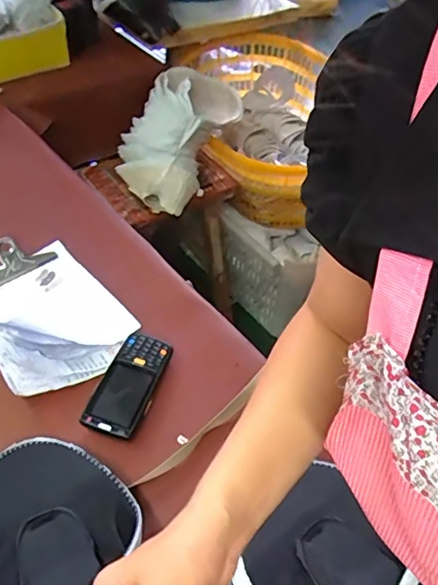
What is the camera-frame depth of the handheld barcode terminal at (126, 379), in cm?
65.4
